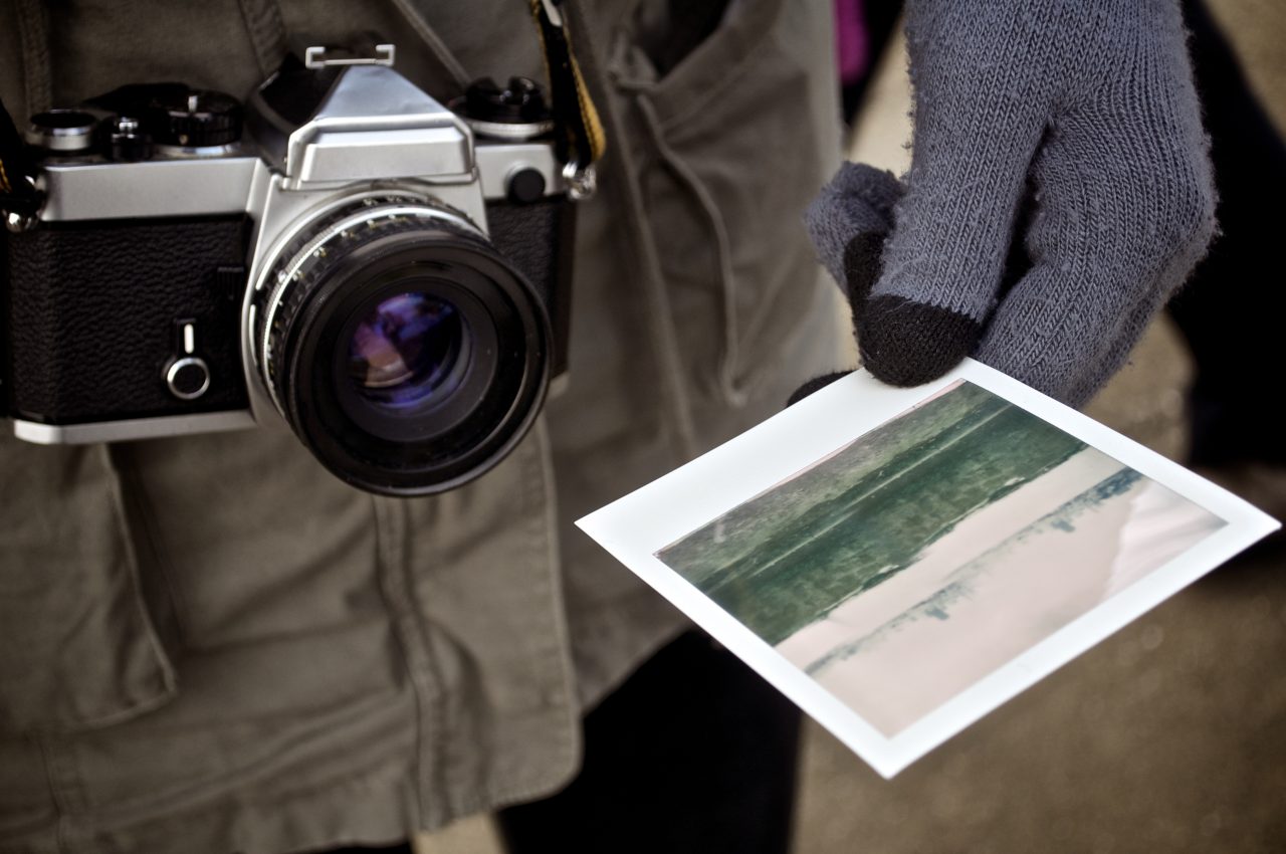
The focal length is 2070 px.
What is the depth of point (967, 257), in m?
0.364
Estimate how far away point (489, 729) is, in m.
0.466
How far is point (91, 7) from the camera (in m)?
0.382
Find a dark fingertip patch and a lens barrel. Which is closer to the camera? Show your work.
Dark fingertip patch: pixel (913, 340), depth ≈ 36.1 cm
Lens barrel: pixel (400, 346), depth ≈ 42.0 cm
Depths: 36.1 < 42.0
Answer: dark fingertip patch
